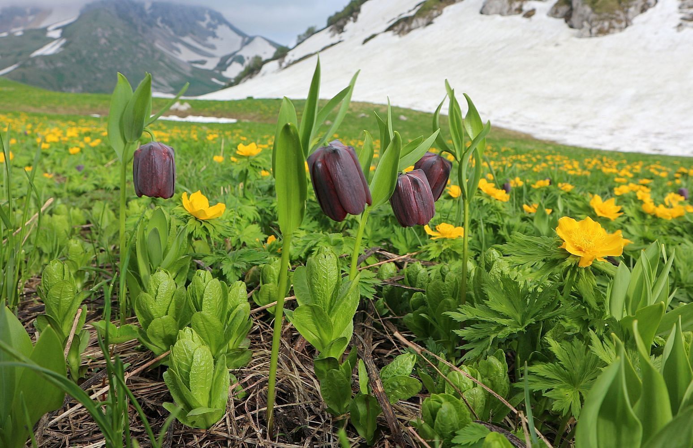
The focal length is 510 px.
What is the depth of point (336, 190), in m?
0.277
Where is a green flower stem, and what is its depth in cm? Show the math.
Pixel: (278, 331)
Endpoints: (268, 434), (286, 236)
Span in pixels = √((286 − 268)² + (434 − 236)²) = 199 px
Real span ≈ 11.0 cm
Distance from the camera = focal length × real span ÷ span in pixels = 510 × 11.0 ÷ 199 = 28.2 cm
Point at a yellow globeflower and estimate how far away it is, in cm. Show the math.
Pixel: (589, 240)
Endpoints: (556, 230), (622, 250)
Span in pixels = √((622 − 556)² + (250 − 230)²) = 69 px
Real span ≈ 4.1 cm
Distance from the camera = focal length × real span ÷ span in pixels = 510 × 4.1 ÷ 69 = 30.3 cm
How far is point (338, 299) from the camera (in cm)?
31.6
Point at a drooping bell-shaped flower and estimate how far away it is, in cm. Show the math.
Pixel: (338, 181)
Endpoints: (326, 146), (351, 214)
Span in pixels = √((351 − 326)² + (214 − 146)²) = 72 px
Real span ≈ 4.0 cm
Distance from the camera = focal length × real span ÷ span in pixels = 510 × 4.0 ÷ 72 = 28.3 cm
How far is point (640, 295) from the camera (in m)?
0.285
